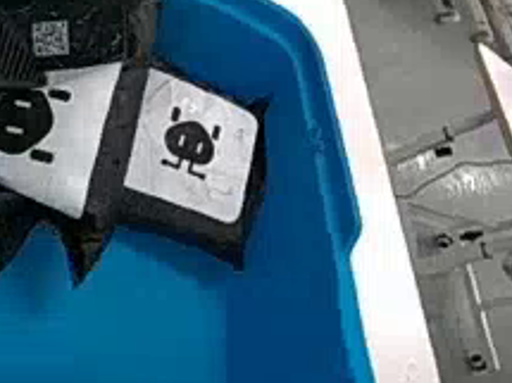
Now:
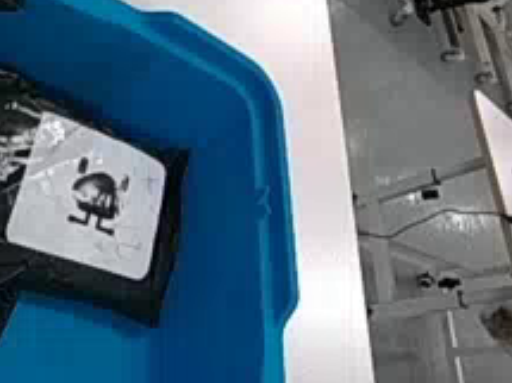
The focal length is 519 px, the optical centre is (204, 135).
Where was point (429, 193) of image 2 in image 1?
[443, 150]
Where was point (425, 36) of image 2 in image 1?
[417, 1]
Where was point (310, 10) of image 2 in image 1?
out of view
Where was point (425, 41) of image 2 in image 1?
[418, 6]
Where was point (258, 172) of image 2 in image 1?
[308, 114]
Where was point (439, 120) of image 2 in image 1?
[440, 82]
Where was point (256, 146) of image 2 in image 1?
[302, 91]
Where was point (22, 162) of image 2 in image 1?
moved
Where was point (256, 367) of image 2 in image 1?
[331, 288]
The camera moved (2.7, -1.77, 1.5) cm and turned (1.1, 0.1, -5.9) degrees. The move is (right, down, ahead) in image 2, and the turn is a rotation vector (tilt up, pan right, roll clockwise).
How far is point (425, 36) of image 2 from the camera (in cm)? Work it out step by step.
In image 1: (417, 1)
Lens distortion: small
With the camera's turn undone = (417, 1) rotated by (-1.1, -0.1, 5.9) degrees = (427, 34)
Disparity in x = 427 - 425 = 2 px, too small to triangulate
Depth: about 316.2 cm
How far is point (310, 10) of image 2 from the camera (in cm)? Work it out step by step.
In image 1: out of view, so can't triangulate
Depth: about 50.0 cm
